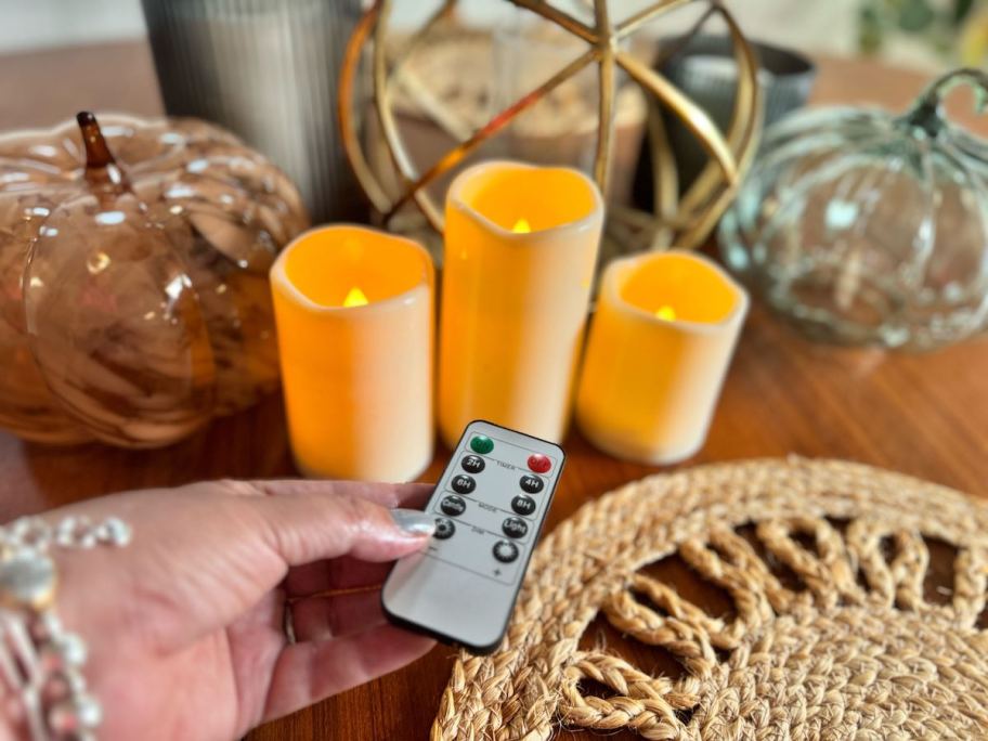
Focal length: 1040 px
If I'm looking through this camera, how far away is the glass pumpkin stem at (98,154)? (in millimetres)

487

If I'm looking through this camera, how far away is the spot at (454,546)? (in millimetres)

422

If I'm looking through this camera, how far away is the remote control at (477,538)? (in millimetres)

426

If I'm looking through this camera, how far away is the spot at (519,386)? (in millimetres)

520

If I'm looking through this camera, how far away is the spot at (459,353)? (in millimetres)

520

If I'm looking through this camera, how far away is the spot at (398,429)? (in millimetres)

511

